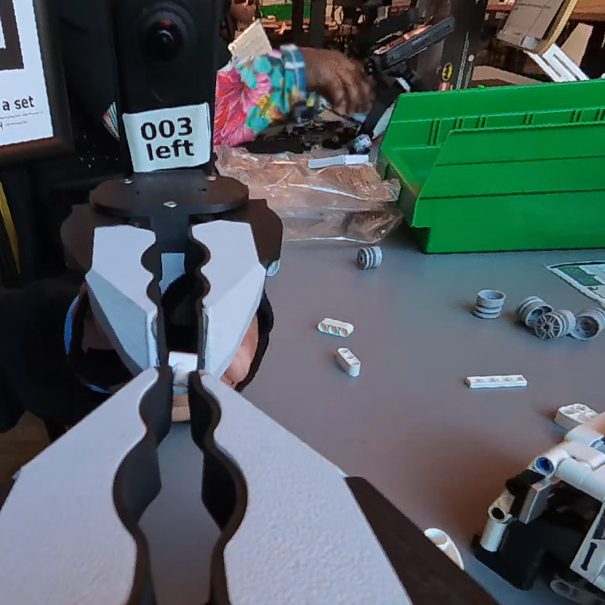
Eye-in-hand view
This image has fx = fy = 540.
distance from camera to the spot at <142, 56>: 24.0 centimetres
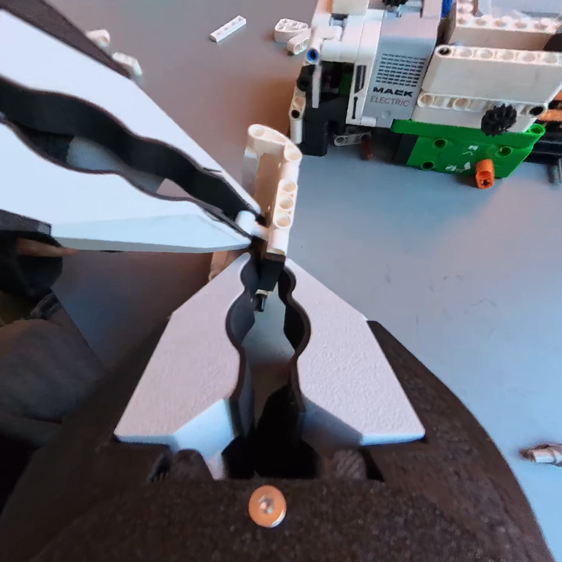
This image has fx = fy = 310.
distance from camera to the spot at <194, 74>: 23.9 centimetres
